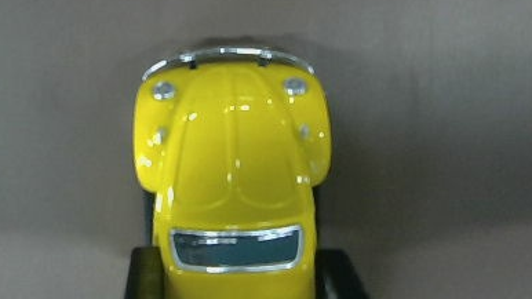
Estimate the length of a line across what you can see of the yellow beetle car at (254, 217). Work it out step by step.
True size ≈ 3.6 cm
Edge pixels: (153, 217), (313, 217)
Size in pixels = 313 - 153 = 160 px
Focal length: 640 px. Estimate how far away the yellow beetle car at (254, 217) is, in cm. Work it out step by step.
Depth = focal length × true size / size in pixels = 640 × 3.6 / 160 = 14.4 cm
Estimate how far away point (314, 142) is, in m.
0.151
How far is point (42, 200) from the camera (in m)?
0.176
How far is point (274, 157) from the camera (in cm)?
14.5
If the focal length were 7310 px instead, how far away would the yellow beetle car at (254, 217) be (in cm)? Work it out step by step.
Depth = focal length × true size / size in pixels = 7310 × 3.6 / 160 = 164.5 cm
